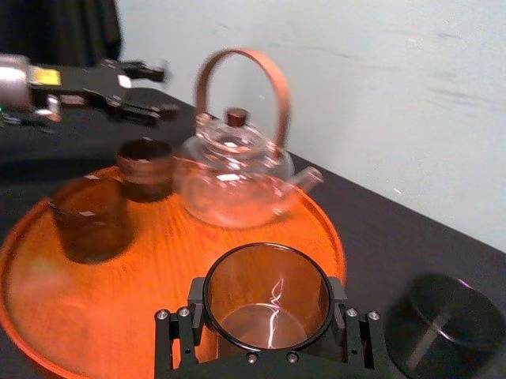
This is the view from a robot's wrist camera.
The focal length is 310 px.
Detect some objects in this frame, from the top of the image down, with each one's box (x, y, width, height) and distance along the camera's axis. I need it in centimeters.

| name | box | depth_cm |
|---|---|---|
| glass teapot | [175, 49, 148, 178] | 33.1 |
| brown cup | [116, 137, 58, 65] | 35.5 |
| dark glass cup | [50, 176, 83, 87] | 26.4 |
| round orange tray | [0, 194, 346, 185] | 24.2 |
| dark glass cup | [204, 242, 128, 115] | 20.2 |
| dark glass cup | [385, 274, 121, 105] | 22.9 |

